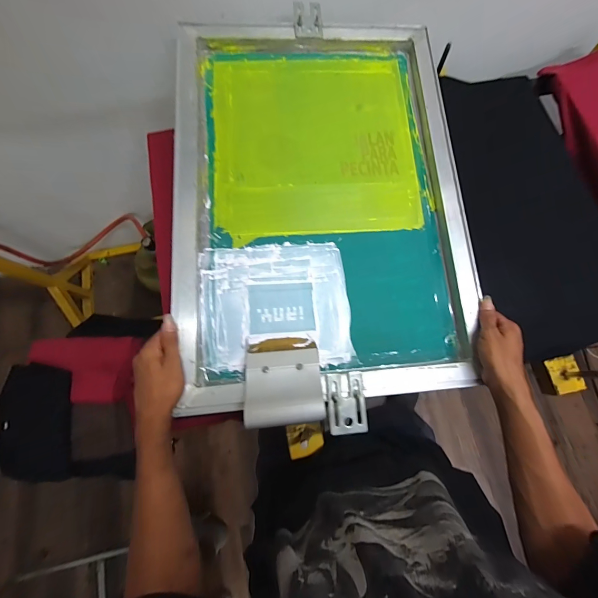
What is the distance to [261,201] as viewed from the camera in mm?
509

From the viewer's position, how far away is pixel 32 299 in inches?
63.44

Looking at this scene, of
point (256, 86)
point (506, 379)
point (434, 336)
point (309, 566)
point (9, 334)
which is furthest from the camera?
point (9, 334)

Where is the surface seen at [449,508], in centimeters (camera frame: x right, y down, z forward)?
(13.9, 19.2, 27.6)

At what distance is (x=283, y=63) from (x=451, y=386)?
2.097 feet

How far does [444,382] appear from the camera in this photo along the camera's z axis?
432 mm

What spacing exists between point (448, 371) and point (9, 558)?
67.25 inches

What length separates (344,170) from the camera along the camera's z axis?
52.4 centimetres

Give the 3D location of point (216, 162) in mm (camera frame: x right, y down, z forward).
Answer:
(-140, -238, 521)

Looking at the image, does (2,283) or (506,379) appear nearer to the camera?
(506,379)

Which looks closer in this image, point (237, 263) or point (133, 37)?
point (237, 263)

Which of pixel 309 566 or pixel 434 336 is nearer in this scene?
pixel 309 566

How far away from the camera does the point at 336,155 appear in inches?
20.78

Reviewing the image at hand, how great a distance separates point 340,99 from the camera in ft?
1.786

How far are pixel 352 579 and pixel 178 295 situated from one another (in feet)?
1.223

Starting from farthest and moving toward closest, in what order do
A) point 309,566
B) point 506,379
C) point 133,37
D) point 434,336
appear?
point 133,37 → point 434,336 → point 506,379 → point 309,566

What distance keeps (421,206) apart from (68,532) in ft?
5.463

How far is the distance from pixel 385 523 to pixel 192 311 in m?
0.349

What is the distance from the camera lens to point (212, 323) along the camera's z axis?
0.468 metres

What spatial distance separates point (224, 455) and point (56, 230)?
4.145ft

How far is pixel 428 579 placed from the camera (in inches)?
8.57

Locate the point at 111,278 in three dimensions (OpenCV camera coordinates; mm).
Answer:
(-859, -100, 1446)

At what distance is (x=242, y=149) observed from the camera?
0.527 meters
